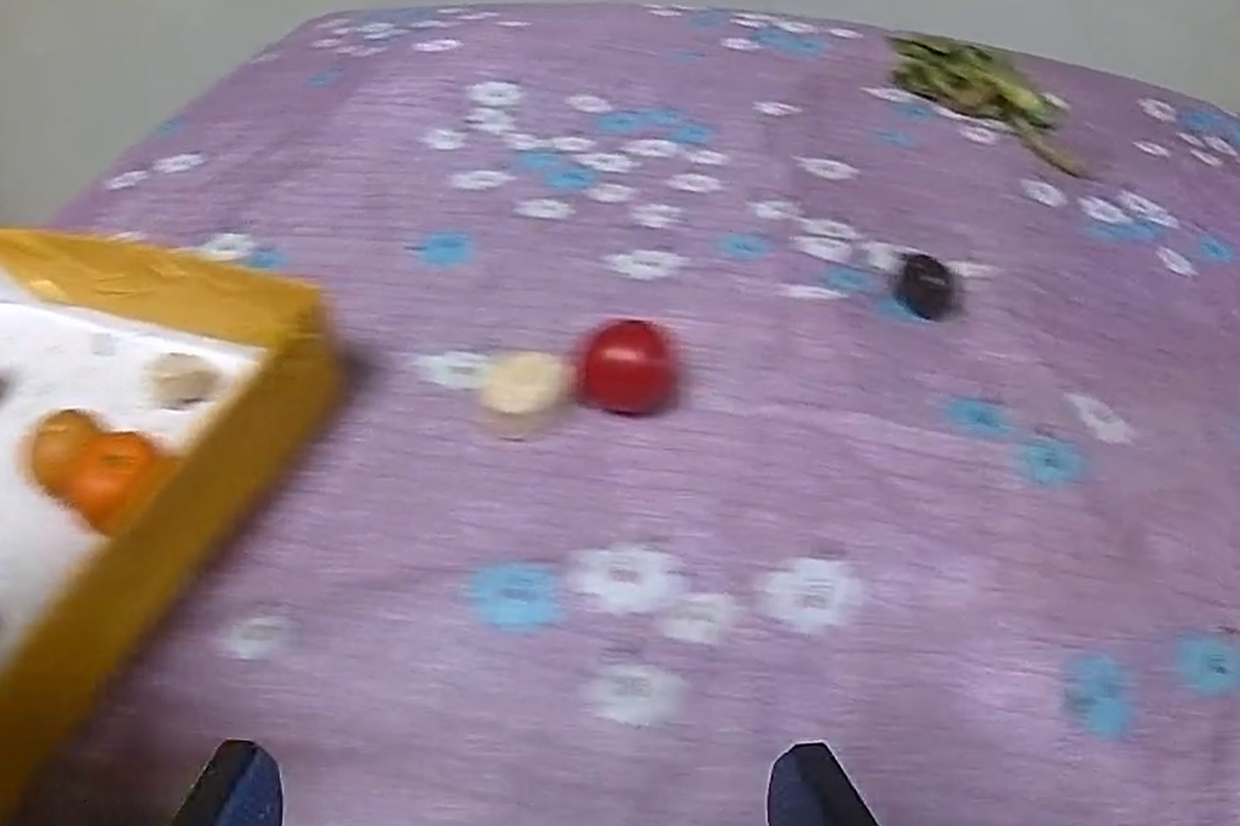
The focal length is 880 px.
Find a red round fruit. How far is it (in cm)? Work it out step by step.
Location: (631, 368)
Opposite edges: (578, 368), (678, 368)
Apparent size = 678 − 578 = 100 px
Real size ≈ 3.0 cm
Distance = focal length × real size / apparent size = 880 × 3.0 / 100 = 26.4 cm
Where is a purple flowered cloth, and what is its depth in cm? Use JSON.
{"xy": [1185, 581], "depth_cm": 20.7}
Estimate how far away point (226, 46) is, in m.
1.30
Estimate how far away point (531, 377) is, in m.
0.27
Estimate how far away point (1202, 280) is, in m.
0.31
